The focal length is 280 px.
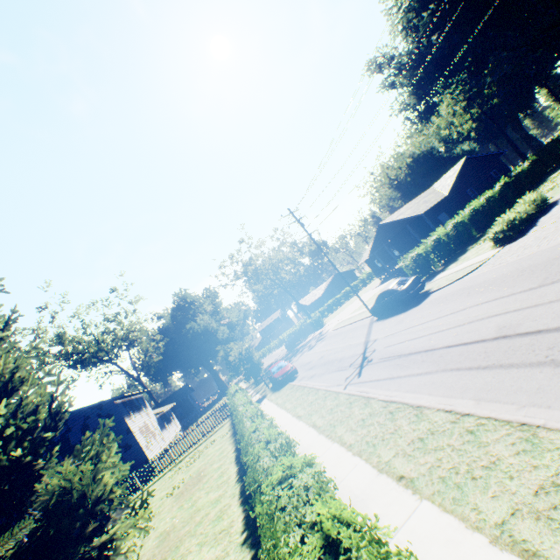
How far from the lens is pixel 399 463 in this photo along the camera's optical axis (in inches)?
226

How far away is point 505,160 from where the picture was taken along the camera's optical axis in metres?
74.8

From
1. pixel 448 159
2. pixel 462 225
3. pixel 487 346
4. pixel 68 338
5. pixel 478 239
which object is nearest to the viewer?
pixel 487 346

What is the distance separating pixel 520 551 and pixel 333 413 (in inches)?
293

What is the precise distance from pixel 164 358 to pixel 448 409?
62.0m

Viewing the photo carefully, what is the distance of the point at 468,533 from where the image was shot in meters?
3.72

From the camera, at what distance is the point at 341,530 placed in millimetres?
2838

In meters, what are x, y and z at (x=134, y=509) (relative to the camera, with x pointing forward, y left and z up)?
(10.88, 5.66, -8.92)

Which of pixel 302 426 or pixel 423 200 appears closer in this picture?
pixel 302 426

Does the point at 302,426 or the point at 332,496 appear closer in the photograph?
the point at 332,496

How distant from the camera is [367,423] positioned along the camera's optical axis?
804 centimetres

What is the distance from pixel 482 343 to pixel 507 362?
5.10 ft

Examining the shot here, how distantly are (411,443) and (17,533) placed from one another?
21.5ft

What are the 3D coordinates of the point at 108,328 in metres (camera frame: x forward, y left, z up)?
(47.12, 28.79, -8.17)

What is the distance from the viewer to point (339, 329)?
29.8 metres

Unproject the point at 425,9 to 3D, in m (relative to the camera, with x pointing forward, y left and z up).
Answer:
(34.81, -18.11, 33.67)

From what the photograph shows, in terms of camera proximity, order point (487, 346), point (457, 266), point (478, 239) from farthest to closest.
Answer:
point (478, 239) > point (457, 266) > point (487, 346)

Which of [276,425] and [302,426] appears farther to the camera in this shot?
[302,426]

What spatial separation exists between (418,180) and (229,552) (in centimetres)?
6924

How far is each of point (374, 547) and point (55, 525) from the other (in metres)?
11.6

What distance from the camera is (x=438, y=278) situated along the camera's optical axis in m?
18.7

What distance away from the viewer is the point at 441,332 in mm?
10547

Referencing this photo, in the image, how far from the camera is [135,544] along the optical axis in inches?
493
